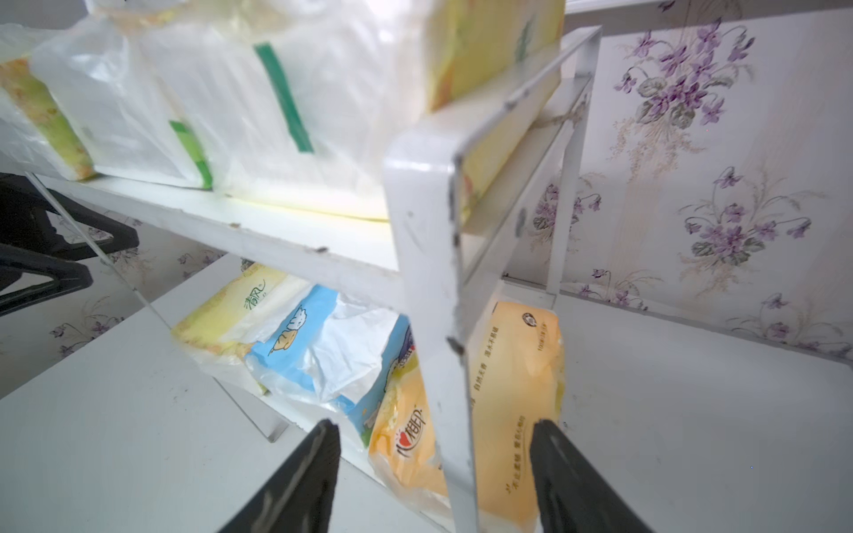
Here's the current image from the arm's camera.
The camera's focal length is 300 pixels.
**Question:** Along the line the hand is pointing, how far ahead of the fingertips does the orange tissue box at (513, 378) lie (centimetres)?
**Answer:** 7.3 centimetres.

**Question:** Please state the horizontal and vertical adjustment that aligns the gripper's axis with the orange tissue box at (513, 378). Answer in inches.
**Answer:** Right by 2.0 inches; down by 2.1 inches.

